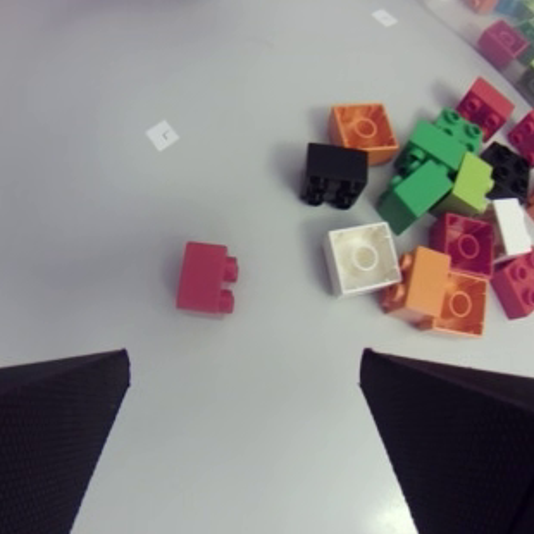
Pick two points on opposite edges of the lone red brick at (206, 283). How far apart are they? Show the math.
Actual span ≈ 3.1 cm
Opposite edges: (203, 312), (211, 243)
Span in pixels = √((211 - 203)² + (312 - 243)²) = 69 px
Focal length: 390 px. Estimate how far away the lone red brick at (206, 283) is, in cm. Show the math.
Distance = focal length · actual span / span in pixels = 390 · 3.1 / 69 = 17.5 cm
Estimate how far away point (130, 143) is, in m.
0.229
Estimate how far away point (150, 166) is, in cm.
22.5
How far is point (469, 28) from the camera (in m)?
0.236
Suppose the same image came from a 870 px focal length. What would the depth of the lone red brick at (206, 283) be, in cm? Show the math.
Distance = focal length · actual span / span in pixels = 870 · 3.1 / 69 = 39.1 cm
